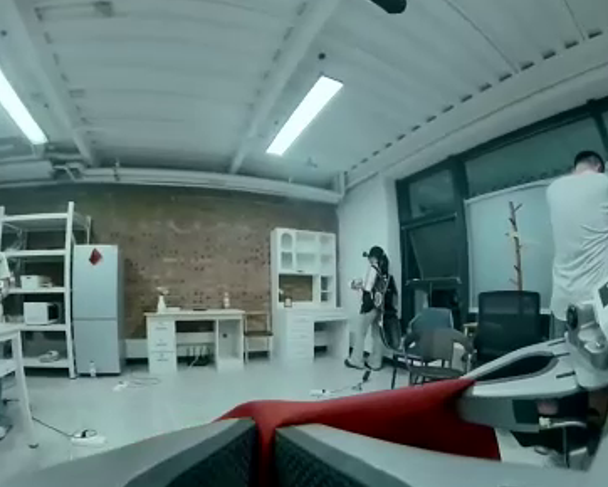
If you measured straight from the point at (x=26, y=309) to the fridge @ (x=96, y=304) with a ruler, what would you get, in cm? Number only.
89.9
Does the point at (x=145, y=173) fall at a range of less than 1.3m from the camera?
no
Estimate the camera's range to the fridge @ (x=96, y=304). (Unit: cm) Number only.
223.1
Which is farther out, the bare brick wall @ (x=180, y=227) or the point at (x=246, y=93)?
bare brick wall @ (x=180, y=227)
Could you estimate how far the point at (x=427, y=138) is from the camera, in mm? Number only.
3084
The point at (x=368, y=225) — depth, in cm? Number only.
404.0
